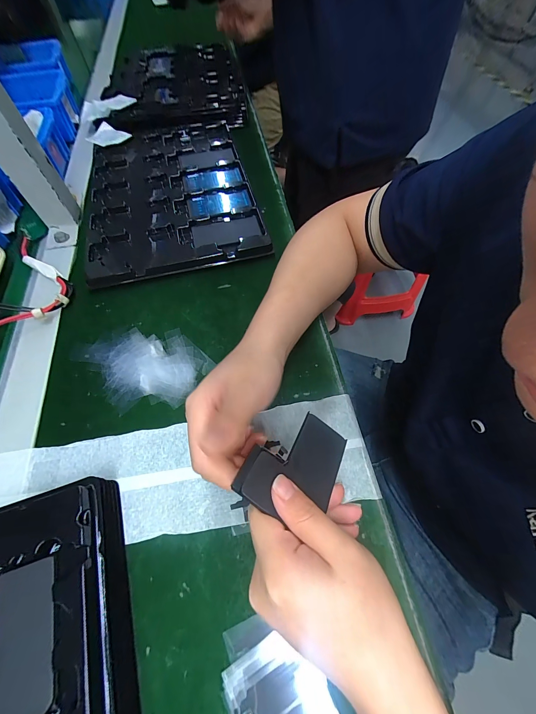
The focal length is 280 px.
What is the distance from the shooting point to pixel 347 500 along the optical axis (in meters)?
0.24

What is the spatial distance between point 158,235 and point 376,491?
38.3cm

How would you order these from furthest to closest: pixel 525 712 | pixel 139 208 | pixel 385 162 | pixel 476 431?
pixel 525 712, pixel 385 162, pixel 139 208, pixel 476 431

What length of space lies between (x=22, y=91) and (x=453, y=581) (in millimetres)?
1026

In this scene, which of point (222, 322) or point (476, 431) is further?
point (222, 322)

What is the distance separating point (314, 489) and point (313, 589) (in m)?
0.06

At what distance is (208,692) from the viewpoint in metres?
0.19

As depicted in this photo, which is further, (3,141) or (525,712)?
(525,712)

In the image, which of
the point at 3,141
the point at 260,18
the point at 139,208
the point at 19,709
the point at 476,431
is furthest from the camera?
the point at 260,18

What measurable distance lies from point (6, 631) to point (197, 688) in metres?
0.12

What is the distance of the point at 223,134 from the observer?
49.7 centimetres

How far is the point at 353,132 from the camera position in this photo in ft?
1.46

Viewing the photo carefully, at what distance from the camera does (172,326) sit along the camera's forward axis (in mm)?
324

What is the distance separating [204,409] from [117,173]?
1.479 feet

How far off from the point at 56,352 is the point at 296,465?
0.28 meters

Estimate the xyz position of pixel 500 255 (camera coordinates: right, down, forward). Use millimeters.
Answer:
(170, -74, 207)

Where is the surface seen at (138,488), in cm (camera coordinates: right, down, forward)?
(-11.2, 11.3, 24.5)

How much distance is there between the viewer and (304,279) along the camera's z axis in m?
0.26

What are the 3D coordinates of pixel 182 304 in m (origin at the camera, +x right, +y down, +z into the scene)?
(-0.101, -0.062, 0.335)

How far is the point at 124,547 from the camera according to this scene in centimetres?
22.2

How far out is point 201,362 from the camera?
29.9cm

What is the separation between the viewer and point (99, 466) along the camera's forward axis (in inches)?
10.02

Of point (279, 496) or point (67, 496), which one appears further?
point (67, 496)
